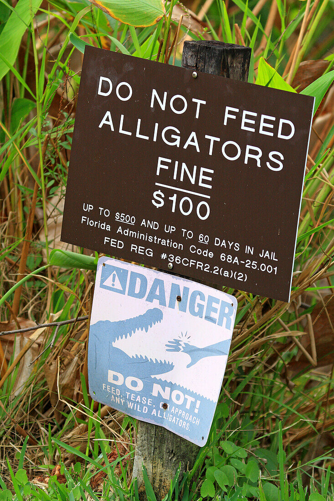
Question: If I'm looking through this camera, how far away is the blue and white danger sign at pixel 159,347 in metres? Number only.
Answer: 1.61

Question: Give your best guess for how wide the blue and white danger sign at pixel 159,347 is. (in metres) Number only.
Answer: 0.33

